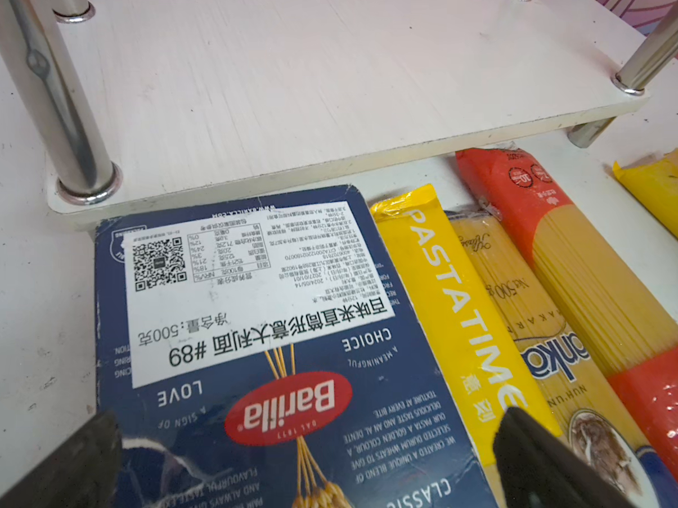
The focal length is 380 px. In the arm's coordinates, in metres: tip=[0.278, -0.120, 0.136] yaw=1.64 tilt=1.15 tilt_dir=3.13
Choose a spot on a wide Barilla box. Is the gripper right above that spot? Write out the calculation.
Wide Barilla box: at (270, 386)
Spot straight below the gripper: (278, 467)
Offset right in the picture ≈ -0.004 m
Offset up in the picture ≈ 0.025 m
Picture right, in the arm's axes = (cos(yaw), sin(yaw)) = (cos(1.64), sin(1.64)) = (-0.069, 0.998)
Picture up, in the arm's axes = (-sin(yaw), cos(yaw)) = (-0.998, -0.069)
Move = offset right · picture right + offset up · picture up = -0.004 · (-0.069, 0.998) + 0.025 · (-0.998, -0.069) = (-0.025, -0.006) m
Target = tip + move = (0.278, -0.120) + (-0.025, -0.006) = (0.253, -0.126) m
Distance to move = √((-0.025)² + (-0.006)²) = 0.026 m
Lined up (within 0.02 m)? 0.026 ≥ 0.02, so no
